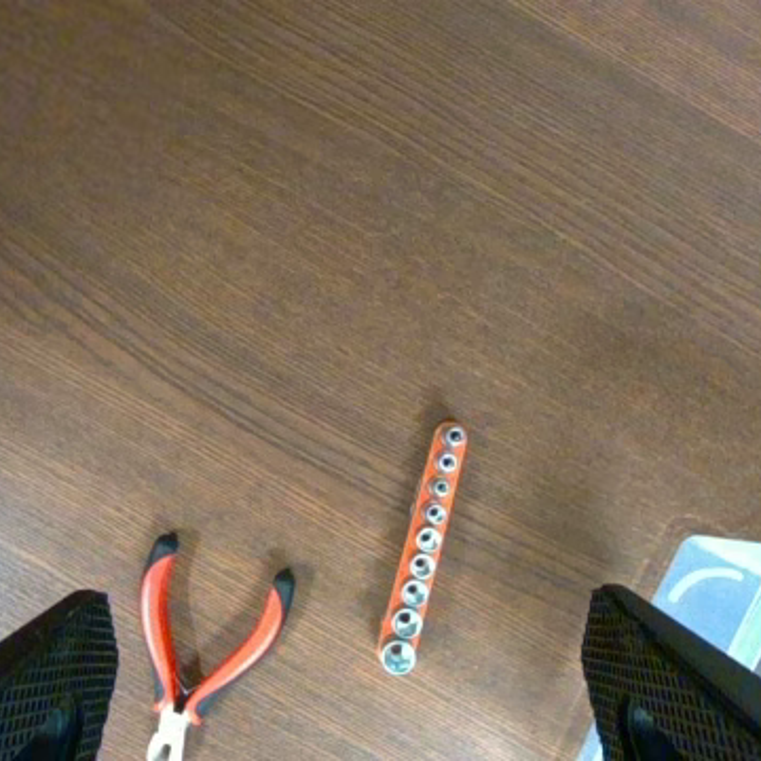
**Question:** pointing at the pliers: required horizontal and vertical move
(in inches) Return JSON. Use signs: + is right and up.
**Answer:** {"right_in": -3.3, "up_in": -8.1}

